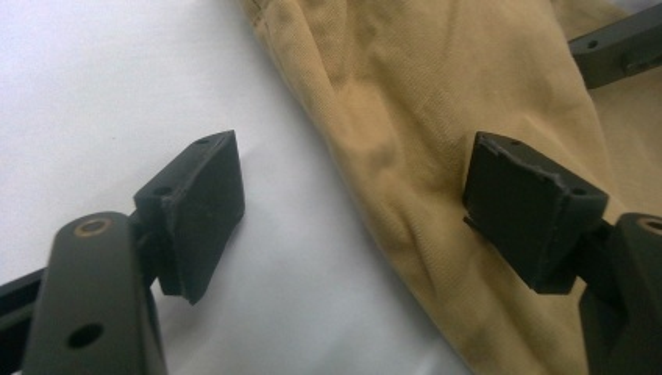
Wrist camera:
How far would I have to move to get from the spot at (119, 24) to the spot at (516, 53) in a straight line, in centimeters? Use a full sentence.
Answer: The Euclidean distance from the spot at (119, 24) to the spot at (516, 53) measures 13.5 cm.
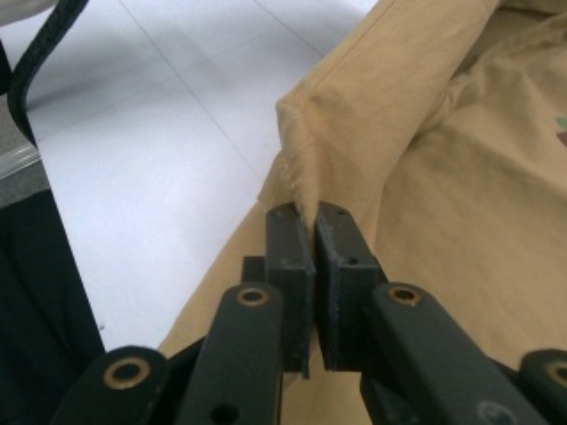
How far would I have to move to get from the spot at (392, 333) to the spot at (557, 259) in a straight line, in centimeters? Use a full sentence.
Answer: The Euclidean distance from the spot at (392, 333) to the spot at (557, 259) measures 15.6 cm.
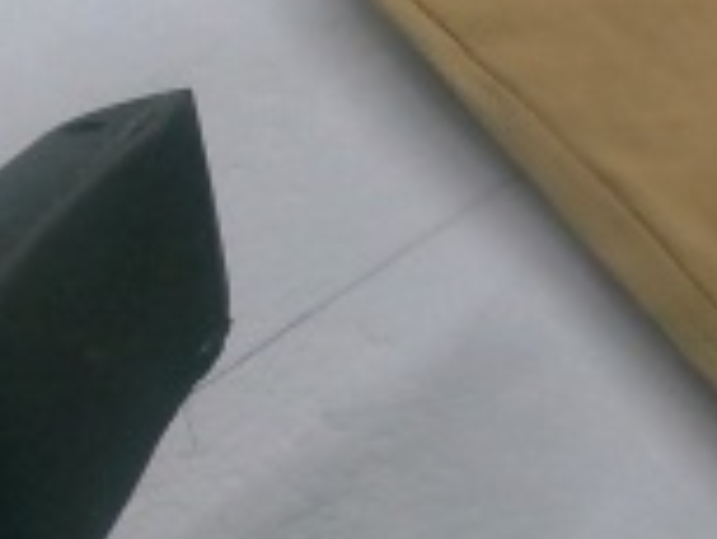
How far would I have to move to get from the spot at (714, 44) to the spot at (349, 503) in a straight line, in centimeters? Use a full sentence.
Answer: The Euclidean distance from the spot at (714, 44) to the spot at (349, 503) measures 9.1 cm.
